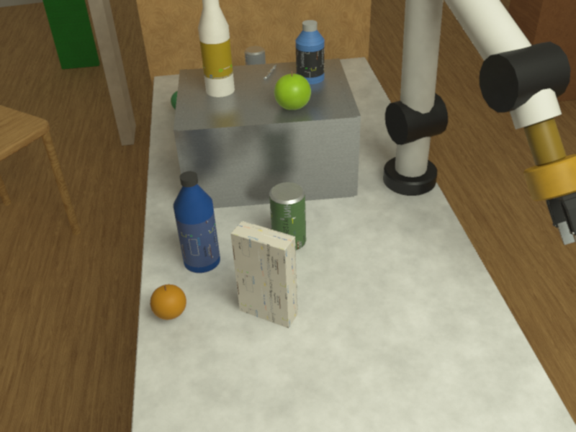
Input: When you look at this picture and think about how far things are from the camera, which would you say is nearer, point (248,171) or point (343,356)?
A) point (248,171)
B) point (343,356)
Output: B
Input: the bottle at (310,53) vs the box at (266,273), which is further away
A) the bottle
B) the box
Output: A
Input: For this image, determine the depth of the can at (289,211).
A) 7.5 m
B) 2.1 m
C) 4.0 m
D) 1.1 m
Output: D
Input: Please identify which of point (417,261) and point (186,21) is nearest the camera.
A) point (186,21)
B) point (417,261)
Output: B
